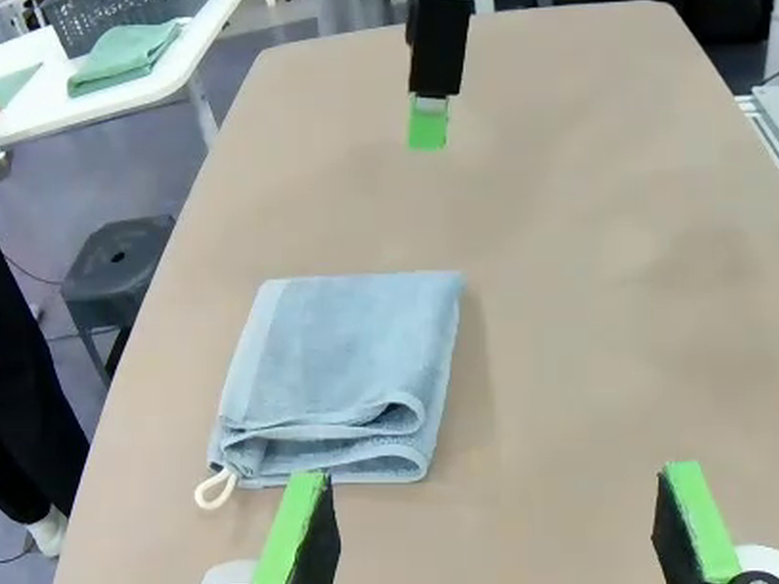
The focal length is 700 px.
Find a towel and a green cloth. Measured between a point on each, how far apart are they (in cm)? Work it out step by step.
Towel: at (337, 378), depth ≈ 47.6 cm
Green cloth: at (125, 54), depth ≈ 95.3 cm
Gap in the image plane ≈ 66.0 cm
Depth gap = 95.3 − 47.6 = 47.7 cm
Distance = √(gap in the image plane² + depth gap²) = √(66.0² + 47.7²) = 81.4 cm
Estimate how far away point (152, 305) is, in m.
0.574
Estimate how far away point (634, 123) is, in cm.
69.6
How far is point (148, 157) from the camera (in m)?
2.525
